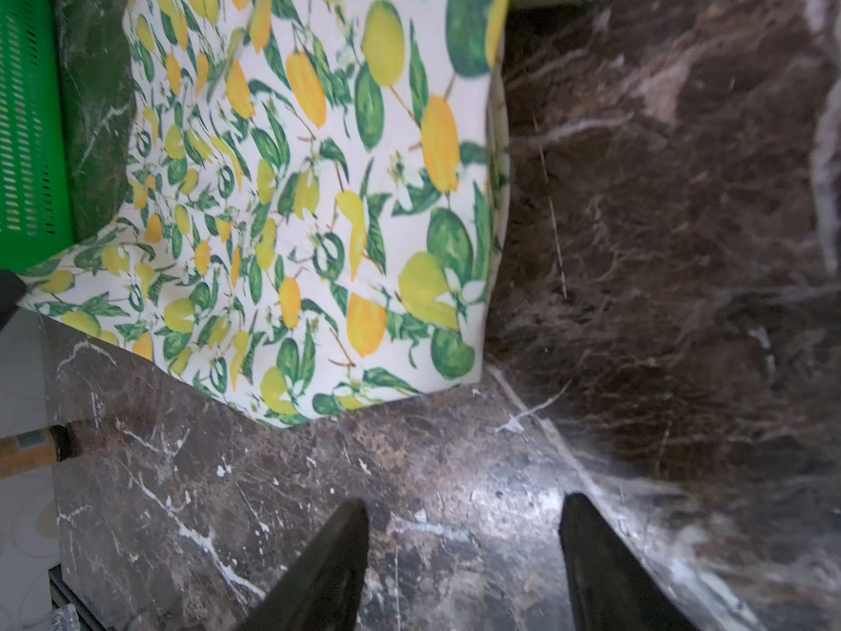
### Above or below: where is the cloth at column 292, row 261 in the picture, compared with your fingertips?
above

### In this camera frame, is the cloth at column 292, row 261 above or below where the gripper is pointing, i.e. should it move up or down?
up

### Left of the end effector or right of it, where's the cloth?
left

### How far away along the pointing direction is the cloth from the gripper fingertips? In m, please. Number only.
0.089

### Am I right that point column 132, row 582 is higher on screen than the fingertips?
no

